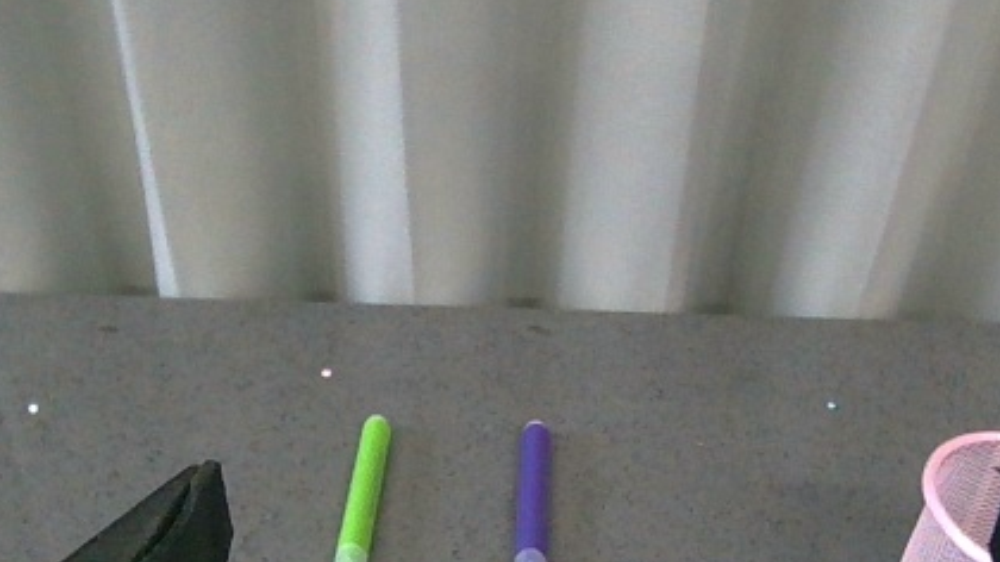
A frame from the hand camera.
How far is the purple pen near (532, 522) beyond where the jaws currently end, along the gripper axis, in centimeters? 27.7 centimeters or so.
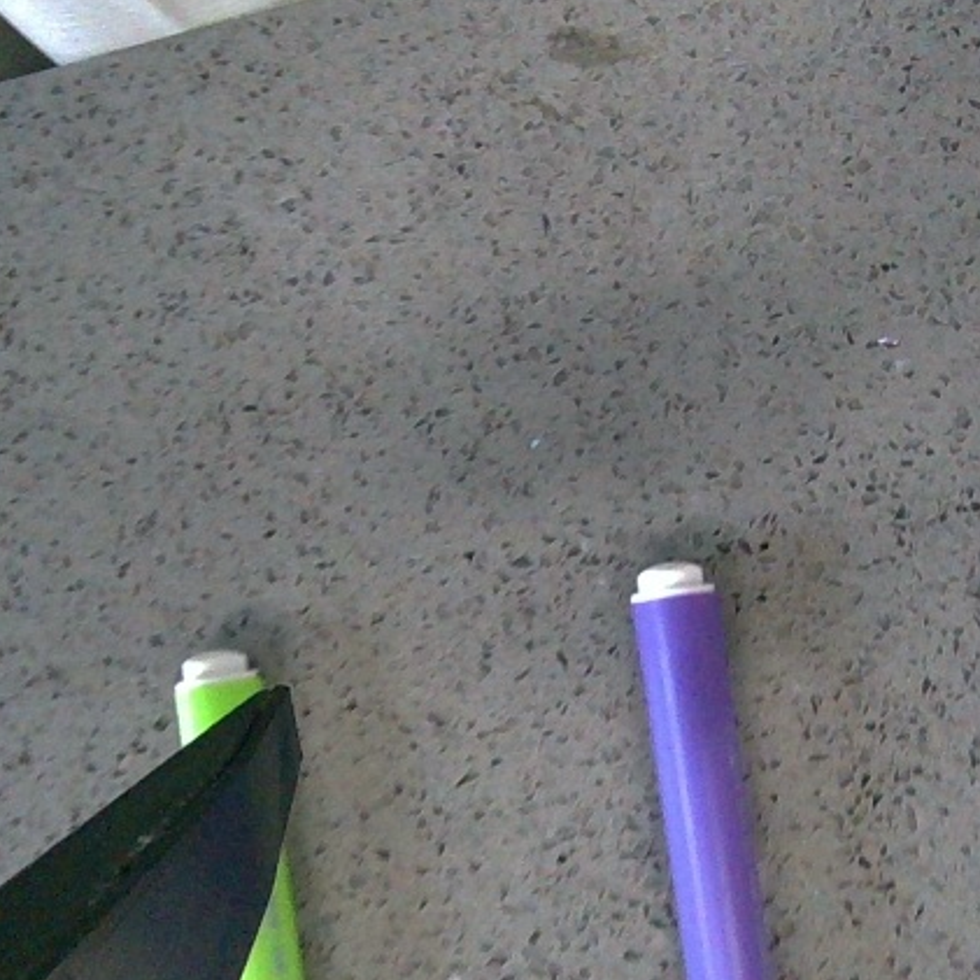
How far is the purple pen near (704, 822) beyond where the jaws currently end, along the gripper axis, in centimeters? 3.4 centimeters or so.
